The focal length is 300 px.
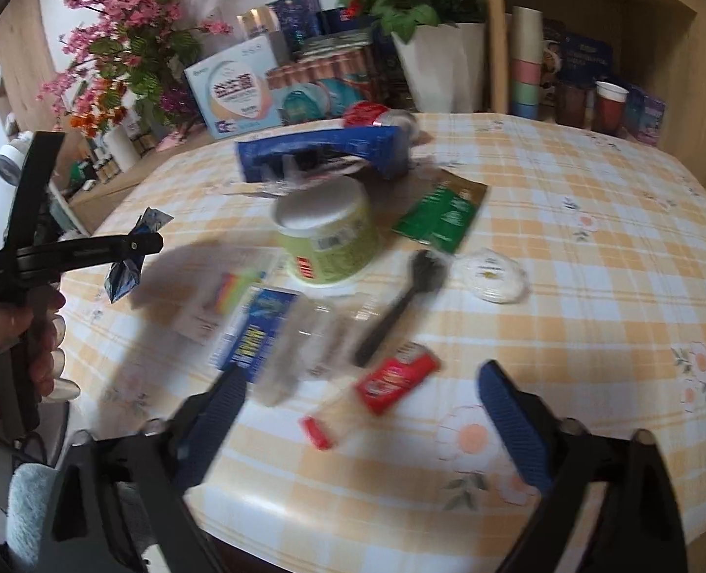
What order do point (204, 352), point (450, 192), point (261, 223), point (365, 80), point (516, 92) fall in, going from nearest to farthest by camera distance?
1. point (204, 352)
2. point (450, 192)
3. point (261, 223)
4. point (516, 92)
5. point (365, 80)

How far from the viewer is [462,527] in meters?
0.110

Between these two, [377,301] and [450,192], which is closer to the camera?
[377,301]

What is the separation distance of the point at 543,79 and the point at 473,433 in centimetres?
71.7

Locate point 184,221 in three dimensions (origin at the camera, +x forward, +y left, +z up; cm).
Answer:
(36.3, 23.2, 8.9)

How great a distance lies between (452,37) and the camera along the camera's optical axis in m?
0.341

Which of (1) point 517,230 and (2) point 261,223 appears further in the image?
(2) point 261,223

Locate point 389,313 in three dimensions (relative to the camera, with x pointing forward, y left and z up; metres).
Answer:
(0.184, -0.022, -0.017)

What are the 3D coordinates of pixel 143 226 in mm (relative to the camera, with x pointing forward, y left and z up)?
(226, 193, 54)

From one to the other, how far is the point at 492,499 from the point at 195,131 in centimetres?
118.1

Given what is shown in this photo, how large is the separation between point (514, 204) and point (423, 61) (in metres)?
0.333

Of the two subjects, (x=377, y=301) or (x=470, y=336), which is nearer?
(x=470, y=336)

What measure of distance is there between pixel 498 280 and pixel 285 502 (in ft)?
0.635

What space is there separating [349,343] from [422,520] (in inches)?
4.77

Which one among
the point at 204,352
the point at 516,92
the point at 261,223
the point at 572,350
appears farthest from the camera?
the point at 516,92

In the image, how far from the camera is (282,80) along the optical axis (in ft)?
1.578

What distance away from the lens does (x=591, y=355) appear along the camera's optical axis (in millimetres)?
149

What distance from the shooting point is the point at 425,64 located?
39.9 centimetres

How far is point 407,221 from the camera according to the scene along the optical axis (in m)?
0.248

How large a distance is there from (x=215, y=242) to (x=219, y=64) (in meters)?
0.556

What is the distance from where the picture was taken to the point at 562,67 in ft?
1.413

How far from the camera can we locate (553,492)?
43mm

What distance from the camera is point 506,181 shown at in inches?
11.05
